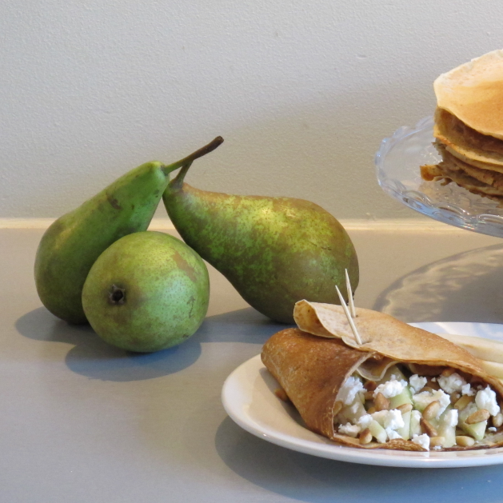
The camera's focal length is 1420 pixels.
From the image, the width of the green pear at 265,245 is estimated at 5.7 cm.
Between the wooden toothpick at 349,317 and the green pear at 265,245, the one lying at greater depth is the green pear.
